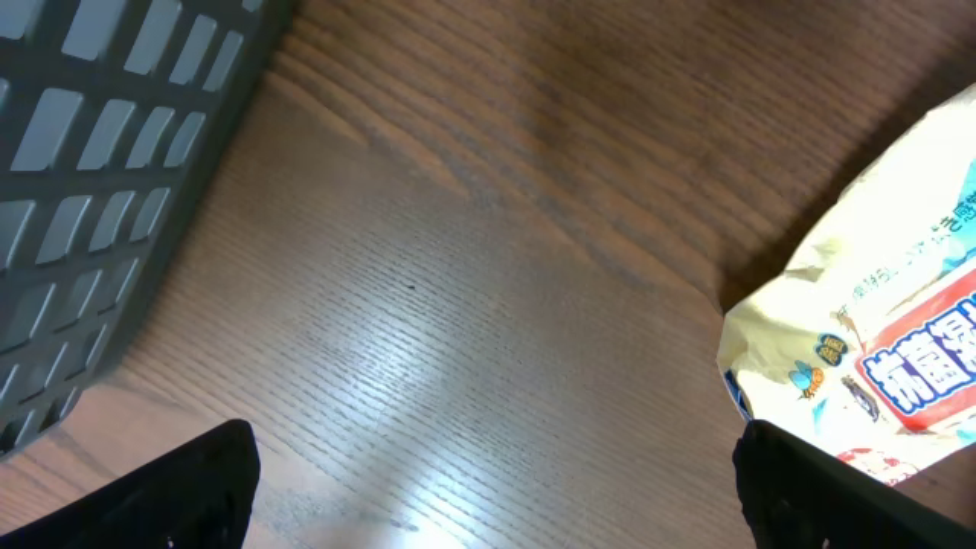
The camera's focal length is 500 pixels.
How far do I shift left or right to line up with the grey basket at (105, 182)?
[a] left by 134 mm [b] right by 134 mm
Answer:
a
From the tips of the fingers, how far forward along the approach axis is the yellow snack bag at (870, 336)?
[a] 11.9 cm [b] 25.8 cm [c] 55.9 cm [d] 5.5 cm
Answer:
a
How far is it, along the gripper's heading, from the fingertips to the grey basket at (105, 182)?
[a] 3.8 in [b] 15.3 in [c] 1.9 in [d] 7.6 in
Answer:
a
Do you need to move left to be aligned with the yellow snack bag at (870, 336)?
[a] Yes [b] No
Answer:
b
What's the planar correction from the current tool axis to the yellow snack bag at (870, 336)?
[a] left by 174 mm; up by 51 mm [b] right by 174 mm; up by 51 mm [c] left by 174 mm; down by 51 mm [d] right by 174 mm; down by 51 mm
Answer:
d
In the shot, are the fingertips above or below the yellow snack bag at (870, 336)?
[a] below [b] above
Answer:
a
